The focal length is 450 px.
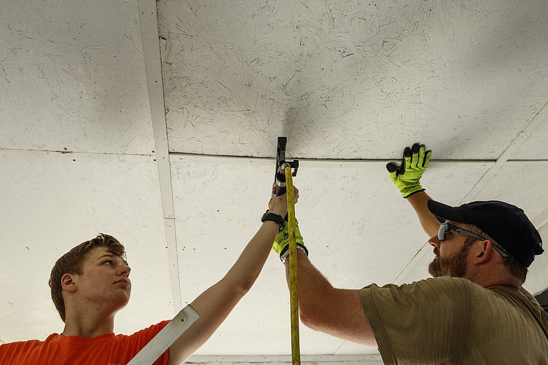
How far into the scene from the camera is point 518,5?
1223 millimetres

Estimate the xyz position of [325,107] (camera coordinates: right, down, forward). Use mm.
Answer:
(168, -242, 1467)

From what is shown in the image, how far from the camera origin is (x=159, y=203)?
1.76 metres

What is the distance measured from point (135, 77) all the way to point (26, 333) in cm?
193

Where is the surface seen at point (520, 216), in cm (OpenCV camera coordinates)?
(72, 10, 132)

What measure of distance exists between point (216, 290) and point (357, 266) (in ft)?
3.85

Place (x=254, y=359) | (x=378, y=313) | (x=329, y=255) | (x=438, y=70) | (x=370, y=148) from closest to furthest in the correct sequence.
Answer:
(x=378, y=313) → (x=438, y=70) → (x=370, y=148) → (x=329, y=255) → (x=254, y=359)

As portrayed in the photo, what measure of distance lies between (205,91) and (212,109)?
3.0 inches

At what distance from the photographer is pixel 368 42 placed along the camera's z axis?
1287 millimetres

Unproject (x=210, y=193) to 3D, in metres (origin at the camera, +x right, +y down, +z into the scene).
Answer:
(-0.24, 0.04, 1.75)

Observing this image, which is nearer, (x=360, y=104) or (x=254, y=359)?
(x=360, y=104)

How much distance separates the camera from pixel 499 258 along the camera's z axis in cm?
130

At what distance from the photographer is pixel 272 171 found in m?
1.69

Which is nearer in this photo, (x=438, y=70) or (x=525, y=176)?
(x=438, y=70)

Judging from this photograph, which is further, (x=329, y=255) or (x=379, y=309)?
(x=329, y=255)

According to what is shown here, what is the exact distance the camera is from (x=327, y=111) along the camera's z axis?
148cm

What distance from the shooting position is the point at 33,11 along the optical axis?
116 cm

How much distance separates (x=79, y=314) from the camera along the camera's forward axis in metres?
1.34

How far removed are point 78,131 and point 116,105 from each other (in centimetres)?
18

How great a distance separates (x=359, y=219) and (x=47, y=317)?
172 cm

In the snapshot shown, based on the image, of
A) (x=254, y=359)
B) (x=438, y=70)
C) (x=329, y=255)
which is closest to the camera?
(x=438, y=70)

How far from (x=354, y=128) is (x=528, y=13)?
592 mm

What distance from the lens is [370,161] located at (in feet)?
5.52
